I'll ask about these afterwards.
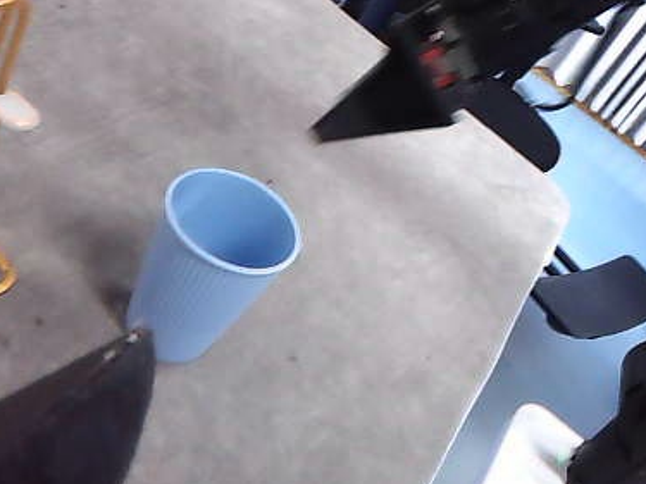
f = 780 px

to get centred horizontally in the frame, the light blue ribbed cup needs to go right.
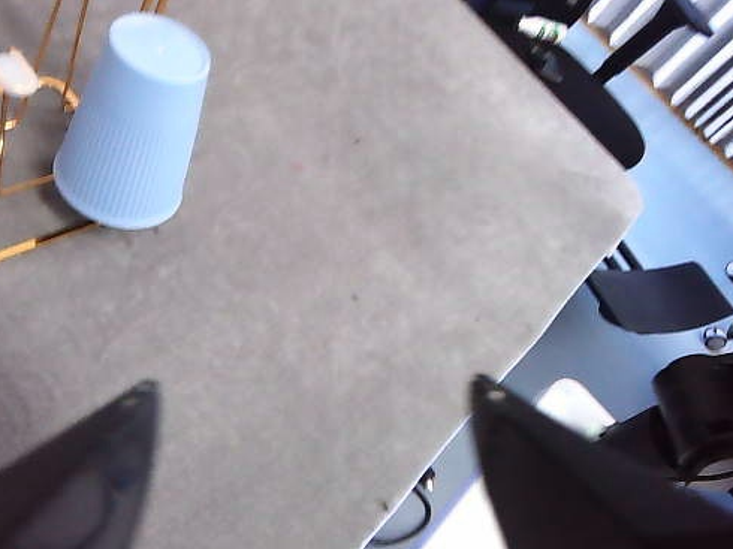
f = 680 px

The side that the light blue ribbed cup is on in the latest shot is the left.
